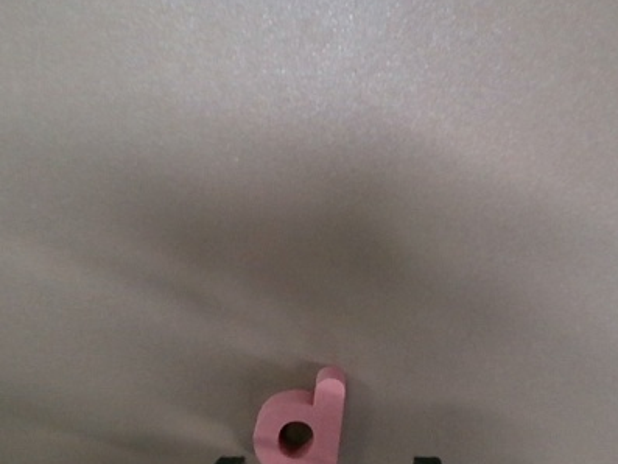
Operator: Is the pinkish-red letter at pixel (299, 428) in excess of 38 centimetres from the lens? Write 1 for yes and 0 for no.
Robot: 0
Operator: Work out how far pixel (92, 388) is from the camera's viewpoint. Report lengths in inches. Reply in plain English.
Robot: Along the camera's viewing axis, pixel (92, 388) is 7.0 inches out.
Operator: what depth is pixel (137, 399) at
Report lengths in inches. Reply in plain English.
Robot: Pixel (137, 399) is at a depth of 7.0 inches.
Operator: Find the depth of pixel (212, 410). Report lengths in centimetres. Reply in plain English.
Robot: The depth of pixel (212, 410) is 17.9 centimetres.
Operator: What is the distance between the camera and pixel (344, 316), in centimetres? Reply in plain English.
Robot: Pixel (344, 316) is at a depth of 17.3 centimetres.
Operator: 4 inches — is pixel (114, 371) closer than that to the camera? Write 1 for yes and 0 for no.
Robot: 0
